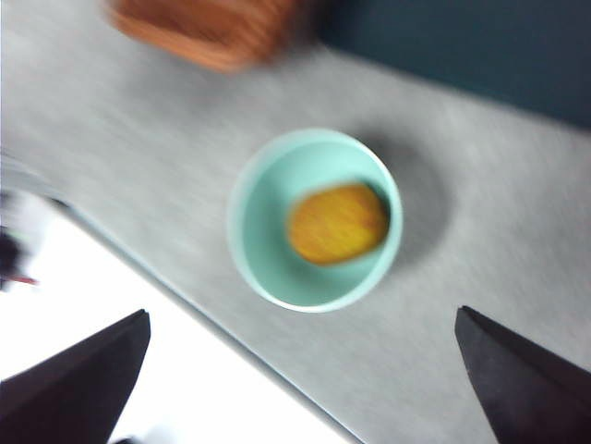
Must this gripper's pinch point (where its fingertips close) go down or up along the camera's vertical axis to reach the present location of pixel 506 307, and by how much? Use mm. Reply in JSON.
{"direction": "down", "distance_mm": 26}

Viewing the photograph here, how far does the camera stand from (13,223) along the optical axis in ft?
1.64

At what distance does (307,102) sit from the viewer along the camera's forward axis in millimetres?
349

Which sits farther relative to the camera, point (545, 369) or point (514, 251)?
point (514, 251)

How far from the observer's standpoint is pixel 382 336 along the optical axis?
298 millimetres

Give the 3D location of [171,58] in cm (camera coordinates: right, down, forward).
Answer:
(-13.4, -16.4, 42.4)

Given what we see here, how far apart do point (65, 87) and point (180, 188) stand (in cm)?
22.7

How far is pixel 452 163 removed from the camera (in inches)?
11.51

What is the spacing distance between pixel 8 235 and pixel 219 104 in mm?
306

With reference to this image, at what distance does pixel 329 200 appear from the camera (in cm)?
28.5

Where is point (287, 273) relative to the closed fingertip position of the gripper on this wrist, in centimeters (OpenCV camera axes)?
(-1.2, 0.9, 18.3)

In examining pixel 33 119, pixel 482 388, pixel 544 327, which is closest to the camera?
pixel 482 388

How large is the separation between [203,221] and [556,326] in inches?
11.07

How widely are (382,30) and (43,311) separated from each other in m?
0.44

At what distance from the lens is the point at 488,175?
0.923 ft

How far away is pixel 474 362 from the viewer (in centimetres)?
11.1

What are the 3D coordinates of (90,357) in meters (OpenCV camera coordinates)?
(-0.047, 0.030, 0.093)

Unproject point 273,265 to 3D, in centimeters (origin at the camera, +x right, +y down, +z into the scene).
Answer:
(-2.2, 3.3, 30.7)

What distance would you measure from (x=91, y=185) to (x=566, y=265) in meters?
0.44

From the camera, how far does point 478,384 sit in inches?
4.29

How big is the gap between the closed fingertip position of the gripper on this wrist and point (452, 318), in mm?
189

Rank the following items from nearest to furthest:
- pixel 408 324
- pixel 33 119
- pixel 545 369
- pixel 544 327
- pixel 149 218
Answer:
pixel 545 369 < pixel 544 327 < pixel 408 324 < pixel 149 218 < pixel 33 119

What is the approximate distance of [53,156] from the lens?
0.48 meters

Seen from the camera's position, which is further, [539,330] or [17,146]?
[17,146]

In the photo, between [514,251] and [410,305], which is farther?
[410,305]

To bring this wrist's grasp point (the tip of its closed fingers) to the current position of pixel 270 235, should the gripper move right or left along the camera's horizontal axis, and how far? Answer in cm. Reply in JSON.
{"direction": "left", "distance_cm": 2.6}

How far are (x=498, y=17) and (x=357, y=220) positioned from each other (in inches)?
6.83
